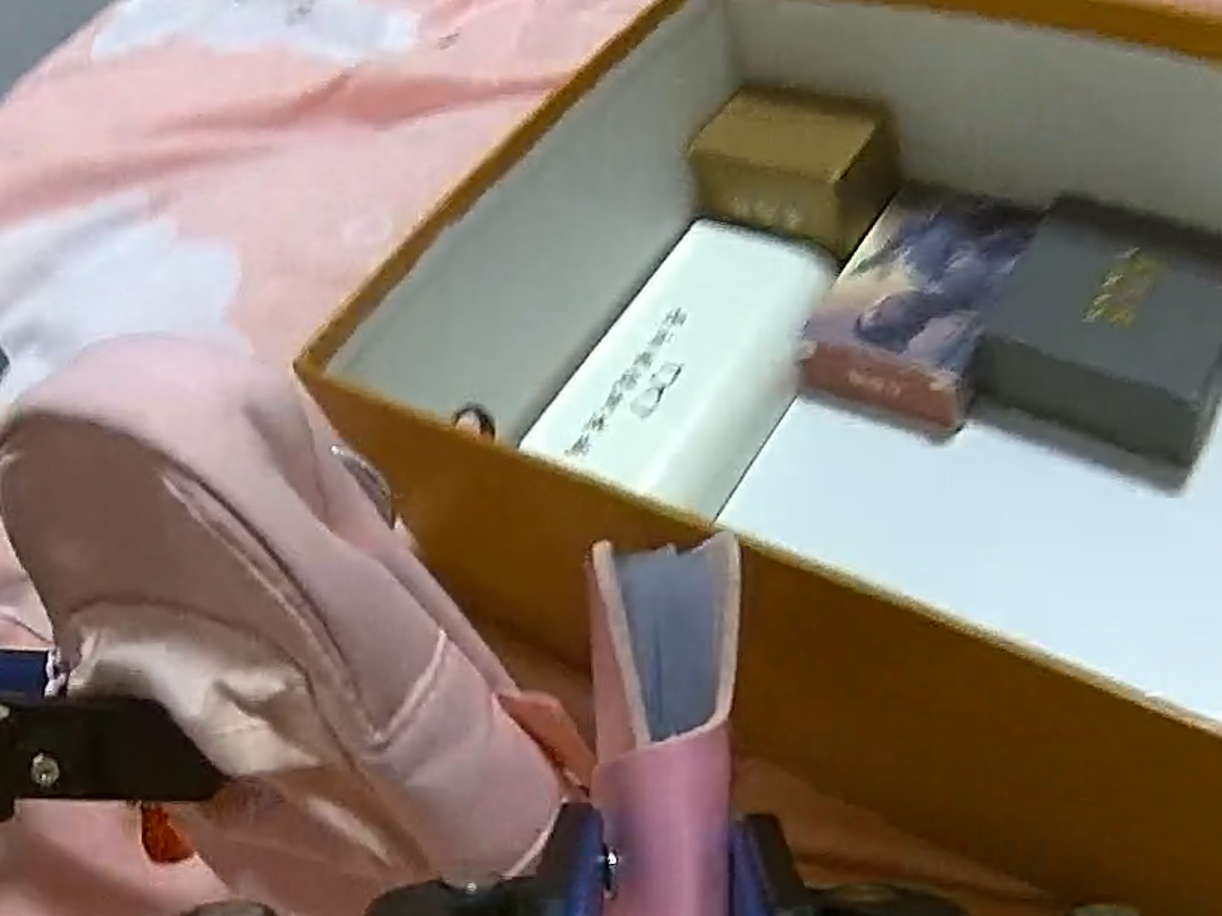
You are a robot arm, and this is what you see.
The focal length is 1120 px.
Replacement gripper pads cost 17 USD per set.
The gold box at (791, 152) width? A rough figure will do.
about 7 cm
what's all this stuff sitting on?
pink and white fabric
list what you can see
A big orange-brown box with a long white case and a few smaller boxes inside, a pink fabric item, and a pink book-like item in the gripper.
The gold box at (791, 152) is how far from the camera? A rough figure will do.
about 36 cm
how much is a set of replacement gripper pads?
A set of replacement gripper pads costs 17 USD.
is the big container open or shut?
open
